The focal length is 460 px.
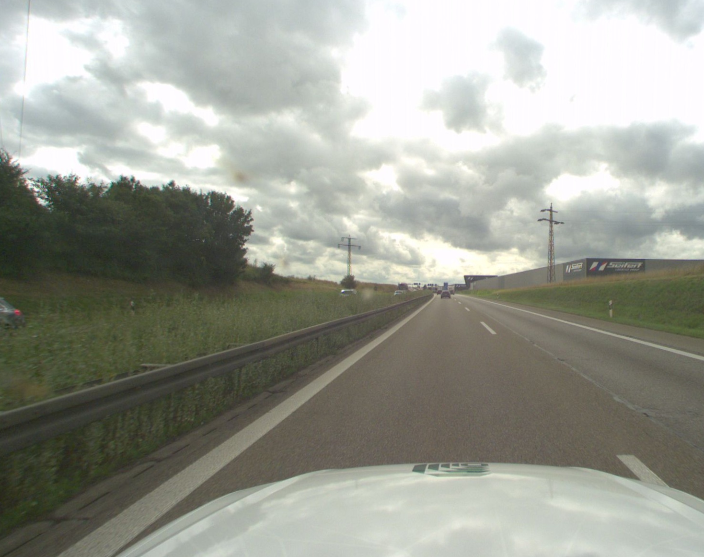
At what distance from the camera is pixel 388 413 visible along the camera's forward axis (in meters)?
5.80

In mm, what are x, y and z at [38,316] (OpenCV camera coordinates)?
(-3741, 468, 6633)

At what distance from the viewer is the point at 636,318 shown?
848 inches

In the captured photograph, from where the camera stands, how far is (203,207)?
4455 centimetres

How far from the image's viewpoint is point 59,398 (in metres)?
4.10

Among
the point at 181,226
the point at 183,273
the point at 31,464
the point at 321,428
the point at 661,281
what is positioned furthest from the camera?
the point at 183,273

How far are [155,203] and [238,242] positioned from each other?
36.4 ft

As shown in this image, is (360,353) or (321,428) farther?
(360,353)

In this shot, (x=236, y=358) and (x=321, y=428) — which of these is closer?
(x=321, y=428)

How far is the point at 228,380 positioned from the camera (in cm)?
683

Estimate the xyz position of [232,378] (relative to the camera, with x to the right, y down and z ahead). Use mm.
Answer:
(-1580, 1384, 6912)

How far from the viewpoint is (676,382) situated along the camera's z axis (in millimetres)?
6485

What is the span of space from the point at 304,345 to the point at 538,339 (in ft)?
23.9

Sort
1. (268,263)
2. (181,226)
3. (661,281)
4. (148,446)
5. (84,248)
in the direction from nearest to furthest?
(148,446), (661,281), (84,248), (181,226), (268,263)

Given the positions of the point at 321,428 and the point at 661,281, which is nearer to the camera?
the point at 321,428

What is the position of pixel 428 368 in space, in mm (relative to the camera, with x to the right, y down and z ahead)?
(1523, 1719, 8817)

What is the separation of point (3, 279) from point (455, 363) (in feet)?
83.9

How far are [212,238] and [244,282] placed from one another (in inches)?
429

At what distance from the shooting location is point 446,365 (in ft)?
29.9

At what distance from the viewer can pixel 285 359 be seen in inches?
342

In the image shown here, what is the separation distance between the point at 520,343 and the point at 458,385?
19.3 feet

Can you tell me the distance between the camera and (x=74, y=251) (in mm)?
31569

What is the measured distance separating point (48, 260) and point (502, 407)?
103 feet
